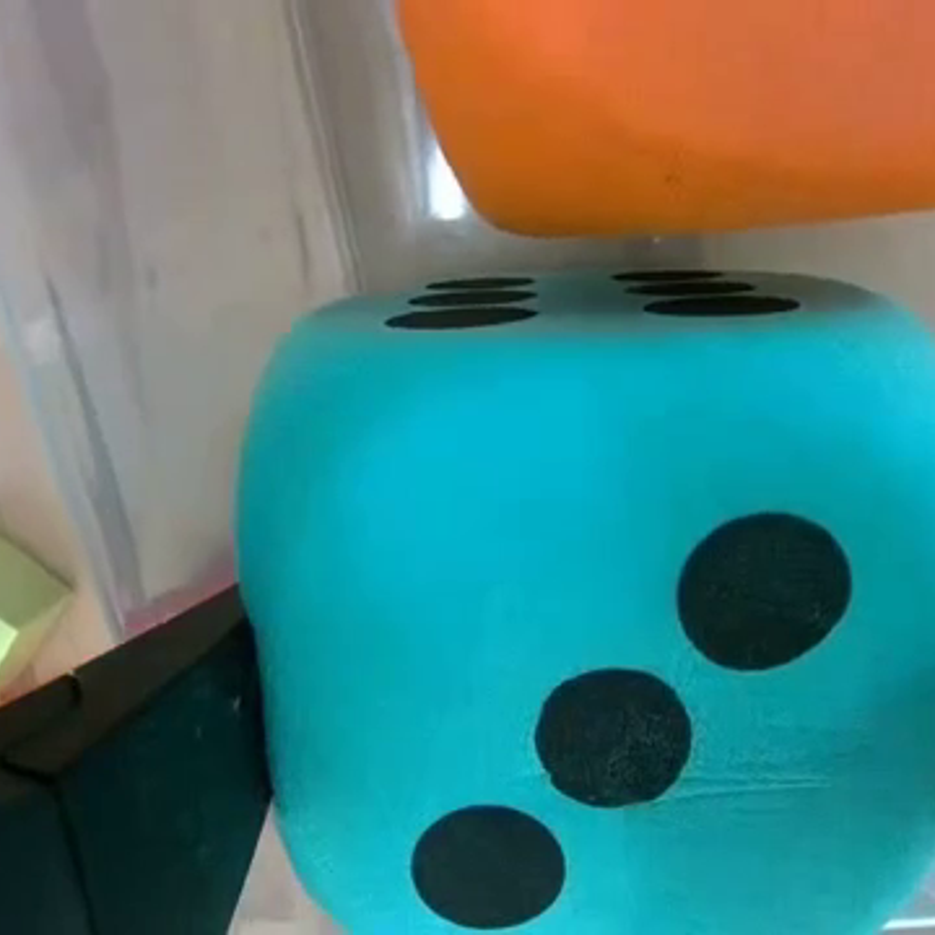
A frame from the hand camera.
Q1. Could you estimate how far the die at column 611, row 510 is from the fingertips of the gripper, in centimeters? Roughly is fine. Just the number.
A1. 4

